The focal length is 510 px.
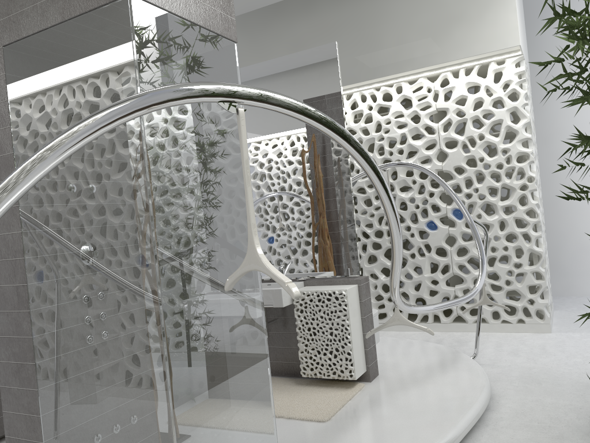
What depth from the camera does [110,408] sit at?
91.8 inches

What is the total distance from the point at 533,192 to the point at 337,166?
9.24 ft

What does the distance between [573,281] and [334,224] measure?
5003mm

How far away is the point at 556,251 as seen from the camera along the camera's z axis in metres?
7.64

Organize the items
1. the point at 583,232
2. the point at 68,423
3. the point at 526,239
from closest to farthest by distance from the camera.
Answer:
the point at 68,423, the point at 526,239, the point at 583,232

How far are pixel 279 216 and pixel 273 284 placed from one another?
2.02ft

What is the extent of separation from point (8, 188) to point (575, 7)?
27.2ft

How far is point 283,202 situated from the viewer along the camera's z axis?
4.62 metres

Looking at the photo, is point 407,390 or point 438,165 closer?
point 407,390

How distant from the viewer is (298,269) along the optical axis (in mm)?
4589

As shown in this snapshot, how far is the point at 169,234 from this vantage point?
2232mm

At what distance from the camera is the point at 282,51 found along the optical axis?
6.64 meters

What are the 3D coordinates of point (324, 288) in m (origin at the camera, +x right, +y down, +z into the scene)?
(0.24, 0.55, 4.15)

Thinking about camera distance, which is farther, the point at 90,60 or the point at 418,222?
the point at 418,222

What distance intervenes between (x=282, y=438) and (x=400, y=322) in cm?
107

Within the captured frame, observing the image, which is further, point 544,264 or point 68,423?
point 544,264

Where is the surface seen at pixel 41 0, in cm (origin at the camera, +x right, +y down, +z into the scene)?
(-120, -105, 242)

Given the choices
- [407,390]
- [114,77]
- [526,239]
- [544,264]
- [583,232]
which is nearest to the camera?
[114,77]

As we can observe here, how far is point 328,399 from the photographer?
384cm

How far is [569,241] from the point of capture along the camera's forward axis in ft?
24.8

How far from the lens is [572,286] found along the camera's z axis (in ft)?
24.8

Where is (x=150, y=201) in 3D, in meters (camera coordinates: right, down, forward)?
(-0.61, -0.09, 2.16)

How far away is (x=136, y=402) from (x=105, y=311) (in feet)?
1.40
